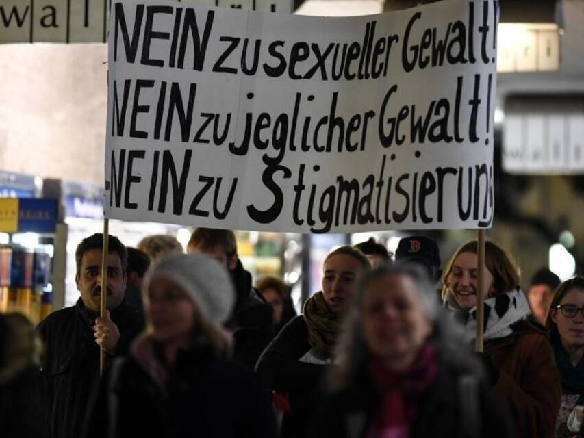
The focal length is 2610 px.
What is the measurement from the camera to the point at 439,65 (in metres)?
12.1

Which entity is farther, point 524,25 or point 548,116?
point 548,116

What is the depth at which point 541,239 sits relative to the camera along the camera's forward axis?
65.0 metres

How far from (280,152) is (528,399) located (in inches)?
81.6

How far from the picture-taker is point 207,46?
12.8 meters

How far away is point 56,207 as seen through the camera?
1699 cm

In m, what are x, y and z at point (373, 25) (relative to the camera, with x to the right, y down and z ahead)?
(0.40, -0.94, 12.68)

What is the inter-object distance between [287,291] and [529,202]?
143 ft

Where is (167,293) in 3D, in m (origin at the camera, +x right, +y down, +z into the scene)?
(-0.39, 0.23, 8.06)

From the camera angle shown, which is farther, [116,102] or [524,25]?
[524,25]

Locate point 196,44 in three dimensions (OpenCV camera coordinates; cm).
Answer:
(-46, -85, 1271)

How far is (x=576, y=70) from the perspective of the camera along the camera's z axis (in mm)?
34211

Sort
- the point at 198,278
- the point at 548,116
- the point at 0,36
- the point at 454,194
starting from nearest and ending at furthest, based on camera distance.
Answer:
the point at 198,278, the point at 454,194, the point at 0,36, the point at 548,116

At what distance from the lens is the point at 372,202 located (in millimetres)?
12310

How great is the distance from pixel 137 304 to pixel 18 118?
16.0 ft

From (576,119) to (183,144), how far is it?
78.7 ft

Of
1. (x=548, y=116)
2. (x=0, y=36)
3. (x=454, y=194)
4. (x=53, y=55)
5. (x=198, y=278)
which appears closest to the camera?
(x=198, y=278)

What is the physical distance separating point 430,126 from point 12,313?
3.89 meters

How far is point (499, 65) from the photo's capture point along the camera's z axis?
913 inches

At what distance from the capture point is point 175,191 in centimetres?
1236

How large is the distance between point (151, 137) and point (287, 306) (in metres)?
8.06

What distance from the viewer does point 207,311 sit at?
8.09 meters

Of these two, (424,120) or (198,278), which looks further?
(424,120)
